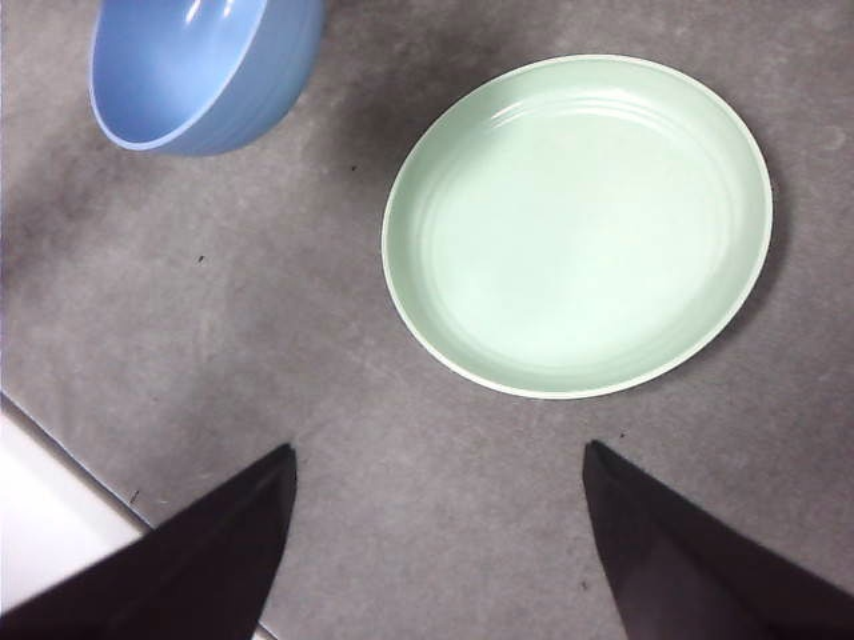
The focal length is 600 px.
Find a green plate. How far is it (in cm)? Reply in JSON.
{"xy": [577, 227], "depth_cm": 33.7}
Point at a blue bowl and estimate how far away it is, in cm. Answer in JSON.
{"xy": [194, 76], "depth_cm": 33.8}
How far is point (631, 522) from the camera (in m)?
0.096
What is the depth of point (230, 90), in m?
0.248
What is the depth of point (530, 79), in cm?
35.9
